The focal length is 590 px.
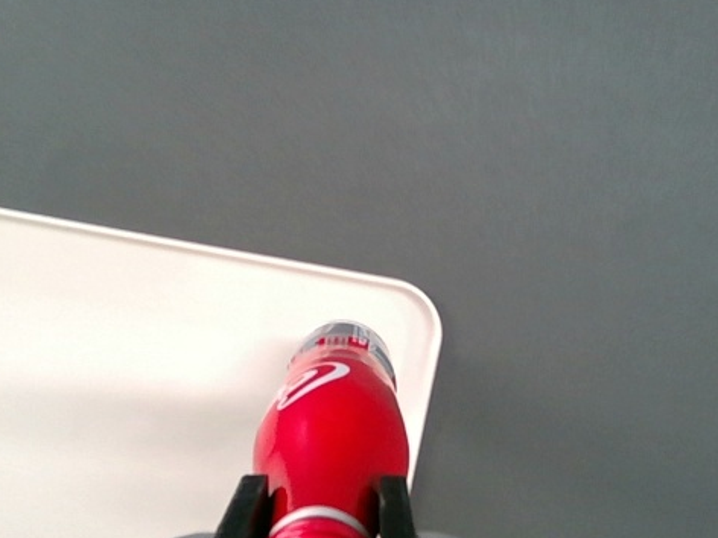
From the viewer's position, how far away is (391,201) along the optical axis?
36.2 centimetres

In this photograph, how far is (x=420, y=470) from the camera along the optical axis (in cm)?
37.3

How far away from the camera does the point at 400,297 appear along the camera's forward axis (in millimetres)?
366

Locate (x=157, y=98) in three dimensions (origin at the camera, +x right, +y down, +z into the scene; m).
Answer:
(-0.122, -0.103, 0.359)

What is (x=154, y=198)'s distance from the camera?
0.360 metres

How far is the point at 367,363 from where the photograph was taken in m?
0.204

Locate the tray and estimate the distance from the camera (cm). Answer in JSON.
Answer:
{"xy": [88, 414], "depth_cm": 36.1}

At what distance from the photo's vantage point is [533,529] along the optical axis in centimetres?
37.7

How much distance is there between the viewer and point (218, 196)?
0.361 meters

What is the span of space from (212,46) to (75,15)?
0.276 ft

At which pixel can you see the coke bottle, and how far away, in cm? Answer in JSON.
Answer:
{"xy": [323, 496], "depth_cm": 13.6}

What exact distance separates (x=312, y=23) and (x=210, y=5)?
0.201 ft

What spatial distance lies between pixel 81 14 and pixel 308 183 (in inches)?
6.62

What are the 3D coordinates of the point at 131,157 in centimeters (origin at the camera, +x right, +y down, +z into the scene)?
(-13.9, -6.8, 36.0)

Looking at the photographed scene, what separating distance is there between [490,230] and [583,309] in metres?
0.077

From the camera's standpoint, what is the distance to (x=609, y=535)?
0.377 m
